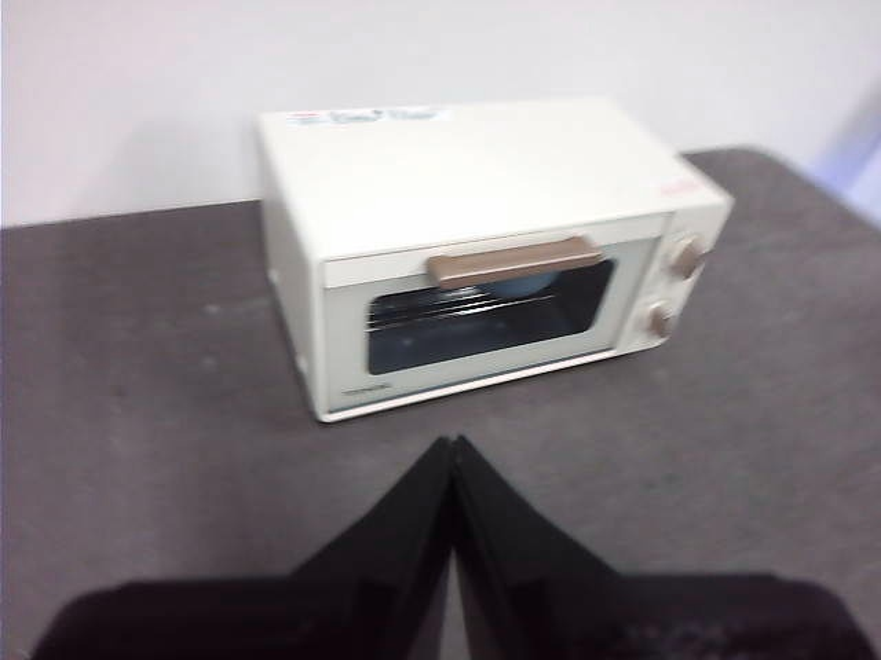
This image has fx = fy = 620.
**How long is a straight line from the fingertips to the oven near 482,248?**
338 millimetres.

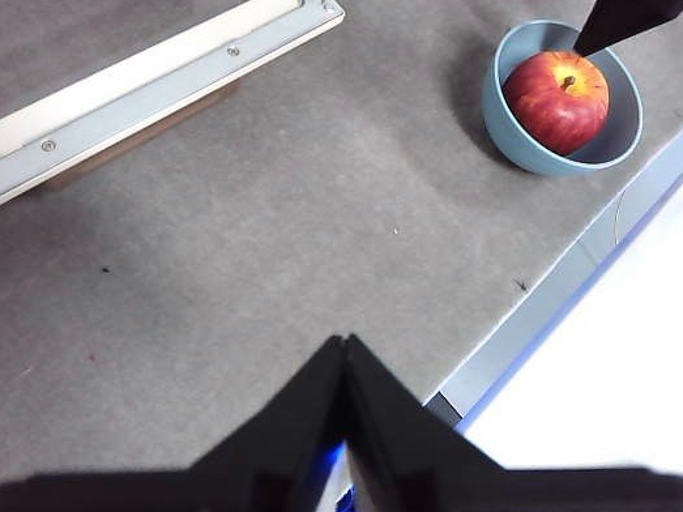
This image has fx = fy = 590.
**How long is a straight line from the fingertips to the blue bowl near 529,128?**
336 millimetres.

